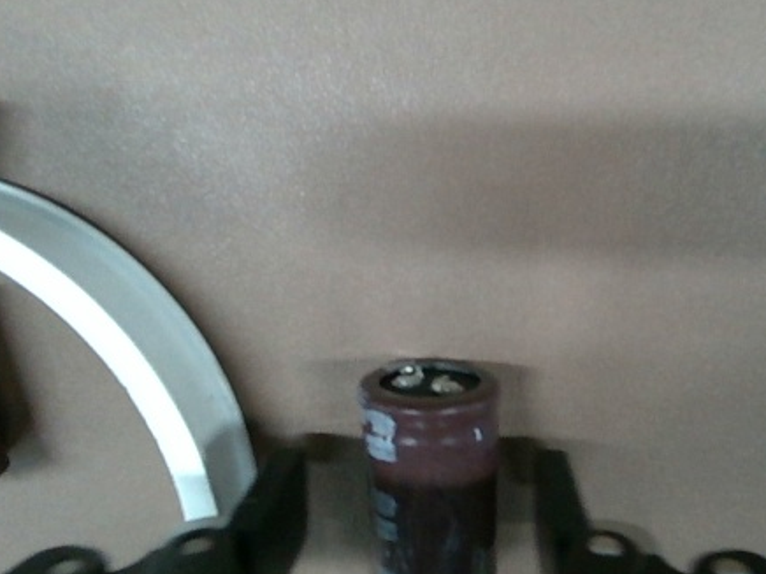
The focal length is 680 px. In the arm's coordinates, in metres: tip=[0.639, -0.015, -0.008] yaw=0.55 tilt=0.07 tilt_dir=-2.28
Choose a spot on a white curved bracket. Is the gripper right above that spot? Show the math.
White curved bracket: at (46, 250)
Spot straight below the gripper: (417, 506)
Gap right in the picture ≈ -0.071 m
Gap up in the picture ≈ 0.067 m
Picture right, in the arm's axes = (cos(yaw), sin(yaw)) = (cos(0.55), sin(0.55)) = (0.853, 0.523)
Picture up, in the arm's axes = (-sin(yaw), cos(yaw)) = (-0.523, 0.853)
Move = gap right · picture right + gap up · picture up = -0.071 · (0.853, 0.523) + 0.067 · (-0.523, 0.853) = (-0.096, 0.020) m
Target = tip + move = (0.639, -0.015) + (-0.096, 0.020) = (0.543, 0.005) m
Distance to move = √((-0.096)² + 0.020²) = 0.098 m
Lined up (within 0.02 m)? 0.098 ≥ 0.02, so no
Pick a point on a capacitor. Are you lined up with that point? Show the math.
Capacitor: at (429, 409)
Spot straight below the gripper: (417, 506)
Gap right in the picture ≈ 0.008 m
Gap up in the picture ≈ 0.036 m
Picture right, in the arm's axes = (cos(yaw), sin(yaw)) = (cos(0.55), sin(0.55)) = (0.853, 0.523)
Picture up, in the arm's axes = (-sin(yaw), cos(yaw)) = (-0.523, 0.853)
Move = gap right · picture right + gap up · picture up = 0.008 · (0.853, 0.523) + 0.036 · (-0.523, 0.853) = (-0.012, 0.035) m
Target = tip + move = (0.639, -0.015) + (-0.012, 0.035) = (0.627, 0.020) m
Distance to move = √((-0.012)² + 0.035²) = 0.037 m
Lined up (within 0.02 m)? 0.037 ≥ 0.02, so no
